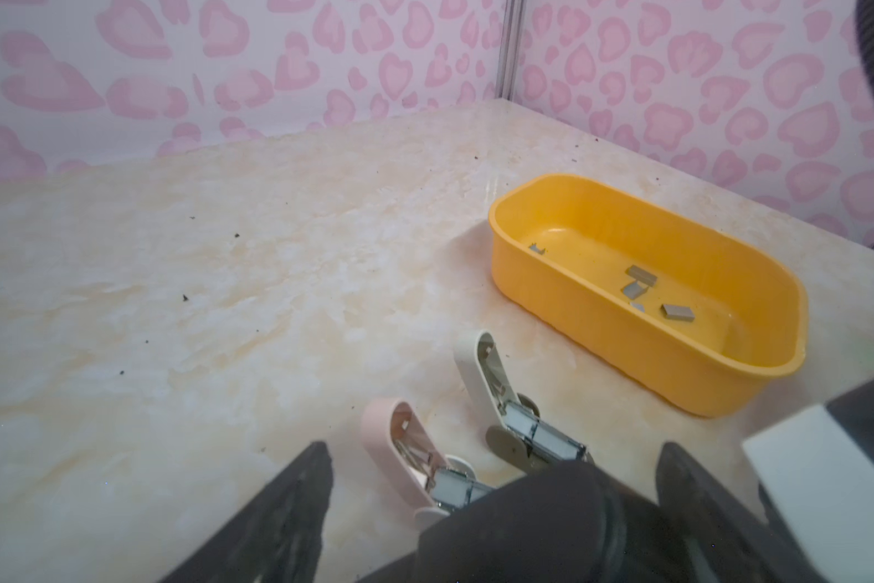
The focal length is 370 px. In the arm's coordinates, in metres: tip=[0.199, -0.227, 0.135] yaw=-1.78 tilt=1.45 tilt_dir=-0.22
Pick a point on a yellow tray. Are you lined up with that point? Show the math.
Yellow tray: at (705, 362)
Where the gripper would land, going straight down: below the picture
Error right in the picture ~ 0.146 m
Error up in the picture ~ 0.104 m
Picture right, in the arm's axes = (cos(yaw), sin(yaw)) = (cos(-1.78), sin(-1.78)) = (-0.208, -0.978)
Picture up, in the arm's axes = (-sin(yaw), cos(yaw)) = (0.978, -0.208)
Move = error right * picture right + error up * picture up = 0.146 * (-0.208, -0.978) + 0.104 * (0.978, -0.208) = (0.071, -0.164) m
Goal = tip + move = (0.199, -0.227) + (0.071, -0.164) = (0.270, -0.391) m
Distance to move = sqrt(0.071**2 + (-0.164)**2) = 0.179 m
Lined up (within 0.02 m)? 0.179 >= 0.02, so no
